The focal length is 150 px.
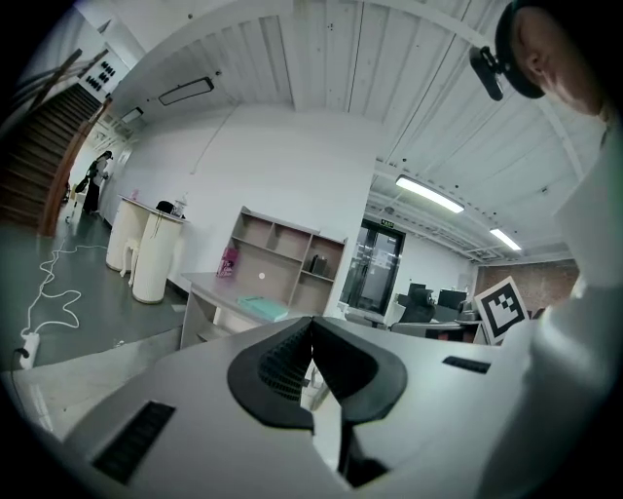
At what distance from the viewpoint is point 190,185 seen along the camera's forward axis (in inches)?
52.61

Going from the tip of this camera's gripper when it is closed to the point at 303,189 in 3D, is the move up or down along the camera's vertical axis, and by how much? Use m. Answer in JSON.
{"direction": "up", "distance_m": 0.566}

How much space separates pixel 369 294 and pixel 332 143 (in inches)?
133.47

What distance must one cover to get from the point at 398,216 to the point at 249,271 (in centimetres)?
375.1

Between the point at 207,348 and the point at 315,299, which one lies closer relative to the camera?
the point at 207,348

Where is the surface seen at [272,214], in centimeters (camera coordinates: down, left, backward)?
(-28.2, 32.9, -122.9)

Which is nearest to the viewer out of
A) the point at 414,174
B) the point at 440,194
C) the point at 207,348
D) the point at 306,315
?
the point at 207,348

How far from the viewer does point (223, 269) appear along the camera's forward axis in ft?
3.443

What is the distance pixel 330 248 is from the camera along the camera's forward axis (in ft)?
3.807

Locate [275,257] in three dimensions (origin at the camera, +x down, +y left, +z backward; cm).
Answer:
(8.4, 27.9, -117.2)

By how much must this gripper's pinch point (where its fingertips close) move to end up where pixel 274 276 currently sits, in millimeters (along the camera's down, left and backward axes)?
(179, 292, -1044)

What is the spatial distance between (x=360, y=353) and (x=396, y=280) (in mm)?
4196

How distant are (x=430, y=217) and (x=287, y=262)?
326.8 centimetres

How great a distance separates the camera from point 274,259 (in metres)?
1.171

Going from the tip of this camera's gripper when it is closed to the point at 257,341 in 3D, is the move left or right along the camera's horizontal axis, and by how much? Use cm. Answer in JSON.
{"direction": "left", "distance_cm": 3.7}

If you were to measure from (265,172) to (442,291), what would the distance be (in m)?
3.176

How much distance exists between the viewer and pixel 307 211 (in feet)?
3.995

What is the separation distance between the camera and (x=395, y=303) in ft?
10.847

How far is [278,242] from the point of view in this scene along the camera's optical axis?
1.191m

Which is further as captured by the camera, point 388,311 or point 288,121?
point 388,311

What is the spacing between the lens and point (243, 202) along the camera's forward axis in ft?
4.142

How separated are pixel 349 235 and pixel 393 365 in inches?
46.19

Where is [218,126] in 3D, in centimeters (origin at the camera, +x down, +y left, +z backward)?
(-164.5, 124.1, -145.7)

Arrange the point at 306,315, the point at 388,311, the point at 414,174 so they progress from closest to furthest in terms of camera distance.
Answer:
the point at 306,315 < the point at 414,174 < the point at 388,311

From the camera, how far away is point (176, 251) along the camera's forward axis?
1238mm

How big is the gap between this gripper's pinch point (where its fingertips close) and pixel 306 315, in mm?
901

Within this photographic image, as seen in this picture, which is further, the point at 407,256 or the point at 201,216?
the point at 407,256
